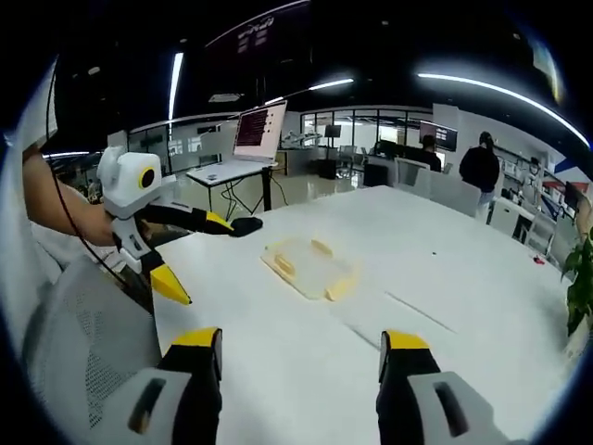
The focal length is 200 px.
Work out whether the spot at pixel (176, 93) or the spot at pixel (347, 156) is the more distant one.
the spot at pixel (347, 156)
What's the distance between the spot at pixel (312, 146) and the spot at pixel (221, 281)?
5.21 m
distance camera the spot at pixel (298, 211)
0.66 m
